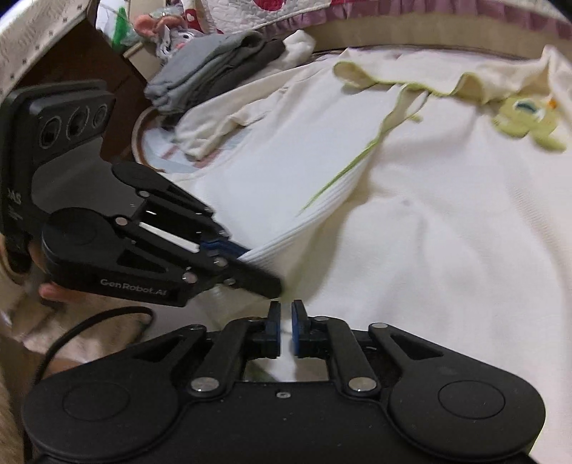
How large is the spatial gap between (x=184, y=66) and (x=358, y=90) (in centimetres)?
43.1

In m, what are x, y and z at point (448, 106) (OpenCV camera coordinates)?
(0.218, -0.178, 0.259)

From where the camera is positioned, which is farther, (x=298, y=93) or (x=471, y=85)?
(x=298, y=93)

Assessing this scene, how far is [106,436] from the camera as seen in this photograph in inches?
1.27

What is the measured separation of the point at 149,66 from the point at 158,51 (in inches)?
3.62

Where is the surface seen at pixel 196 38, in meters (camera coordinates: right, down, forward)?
(-0.239, -0.583, 0.554)

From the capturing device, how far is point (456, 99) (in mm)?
258

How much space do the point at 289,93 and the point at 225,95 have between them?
15.1 centimetres

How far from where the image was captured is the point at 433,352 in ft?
0.219

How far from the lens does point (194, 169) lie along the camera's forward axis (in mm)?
513

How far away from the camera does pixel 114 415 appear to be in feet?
0.127

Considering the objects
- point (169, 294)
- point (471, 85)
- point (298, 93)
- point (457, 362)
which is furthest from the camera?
point (298, 93)

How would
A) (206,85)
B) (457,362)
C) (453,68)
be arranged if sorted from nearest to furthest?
(457,362) < (453,68) < (206,85)

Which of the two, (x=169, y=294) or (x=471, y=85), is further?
(x=471, y=85)

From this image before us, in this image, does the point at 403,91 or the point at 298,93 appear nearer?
the point at 403,91

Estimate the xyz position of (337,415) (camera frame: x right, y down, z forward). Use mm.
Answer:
(12, 36, 46)

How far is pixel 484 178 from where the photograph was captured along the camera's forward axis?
0.189 m

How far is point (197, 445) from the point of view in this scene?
3.7cm

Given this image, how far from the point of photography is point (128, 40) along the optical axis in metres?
0.671

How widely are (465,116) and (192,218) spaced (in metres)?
0.325

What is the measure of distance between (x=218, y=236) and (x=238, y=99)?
46.1cm

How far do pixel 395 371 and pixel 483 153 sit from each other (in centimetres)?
26.8

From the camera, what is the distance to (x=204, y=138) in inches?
19.68
